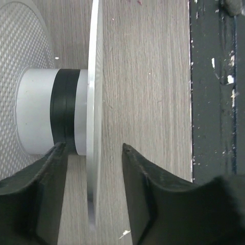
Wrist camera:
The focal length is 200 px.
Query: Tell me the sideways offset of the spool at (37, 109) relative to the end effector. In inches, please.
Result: left: 1.7
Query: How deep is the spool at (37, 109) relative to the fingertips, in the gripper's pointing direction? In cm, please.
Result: 2.4
